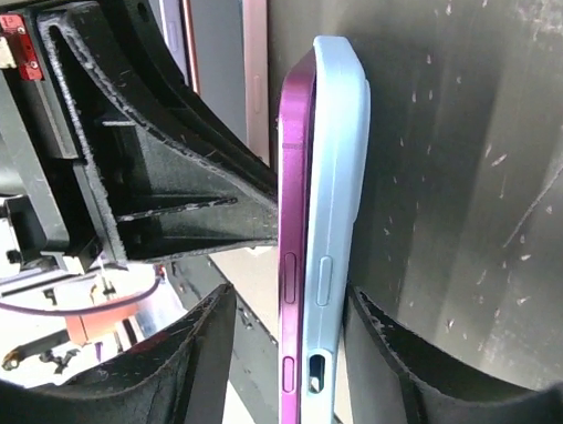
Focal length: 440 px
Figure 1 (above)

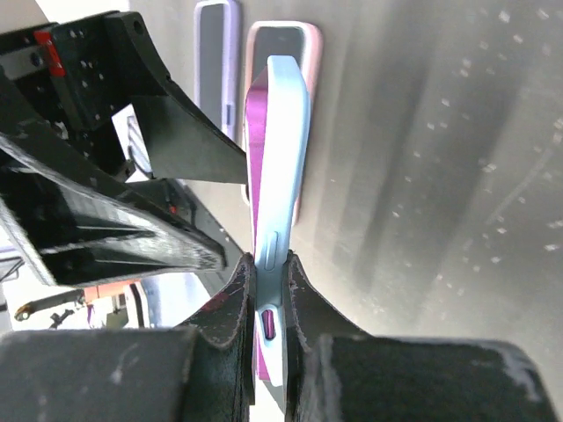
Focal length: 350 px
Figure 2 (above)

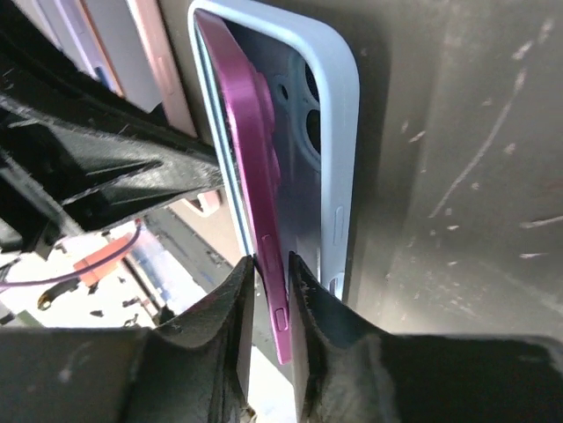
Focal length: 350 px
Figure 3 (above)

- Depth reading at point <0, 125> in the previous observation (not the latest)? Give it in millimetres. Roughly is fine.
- It's about 118 mm away.
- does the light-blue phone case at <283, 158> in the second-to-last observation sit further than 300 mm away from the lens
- no
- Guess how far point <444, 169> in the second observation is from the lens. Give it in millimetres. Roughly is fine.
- Depth: 167 mm.
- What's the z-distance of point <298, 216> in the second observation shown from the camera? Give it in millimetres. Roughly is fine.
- I'd say 275 mm.
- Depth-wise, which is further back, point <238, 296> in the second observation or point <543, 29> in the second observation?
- Probably point <543, 29> in the second observation.
